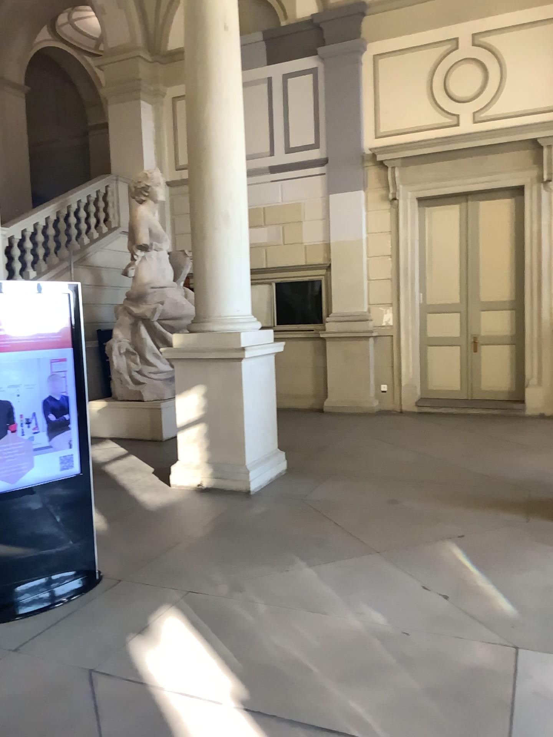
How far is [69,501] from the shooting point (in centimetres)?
359

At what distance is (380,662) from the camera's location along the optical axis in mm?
2725

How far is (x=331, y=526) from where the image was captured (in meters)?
4.49

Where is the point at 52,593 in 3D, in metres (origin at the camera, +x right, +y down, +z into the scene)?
(-1.22, 1.28, 3.35)

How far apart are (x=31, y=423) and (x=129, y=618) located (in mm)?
1231

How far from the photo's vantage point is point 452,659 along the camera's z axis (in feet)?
8.93

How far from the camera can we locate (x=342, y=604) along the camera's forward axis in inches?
129

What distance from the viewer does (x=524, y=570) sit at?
3625 millimetres

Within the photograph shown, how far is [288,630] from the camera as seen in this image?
3.02m

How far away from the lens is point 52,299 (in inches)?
139

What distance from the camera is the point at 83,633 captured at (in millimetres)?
3059

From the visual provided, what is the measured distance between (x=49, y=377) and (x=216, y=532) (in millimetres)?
1692

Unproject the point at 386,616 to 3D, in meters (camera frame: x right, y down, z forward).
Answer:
(0.57, 1.31, 3.12)

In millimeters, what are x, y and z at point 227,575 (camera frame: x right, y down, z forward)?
(-287, 1297, 3678)

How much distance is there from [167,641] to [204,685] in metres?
0.40
